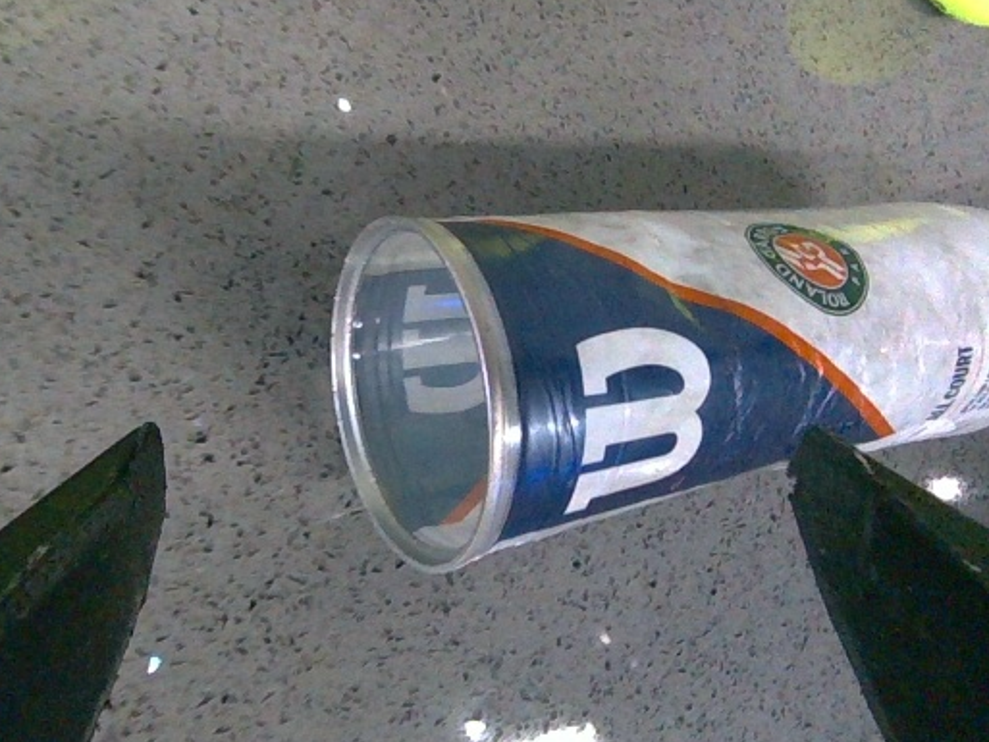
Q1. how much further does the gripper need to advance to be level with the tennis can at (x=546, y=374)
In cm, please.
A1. 3.3 cm.

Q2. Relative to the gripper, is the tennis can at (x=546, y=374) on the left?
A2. No.

